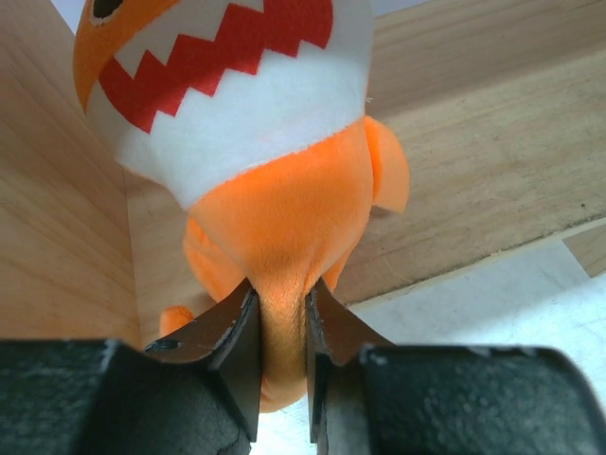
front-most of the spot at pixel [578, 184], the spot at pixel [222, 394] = spot at pixel [222, 394]
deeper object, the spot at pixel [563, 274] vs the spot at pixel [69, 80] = spot at pixel [563, 274]
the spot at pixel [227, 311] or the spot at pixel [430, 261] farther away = spot at pixel [430, 261]
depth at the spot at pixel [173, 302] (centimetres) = 18.8
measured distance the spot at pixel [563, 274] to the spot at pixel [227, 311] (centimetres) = 41.3
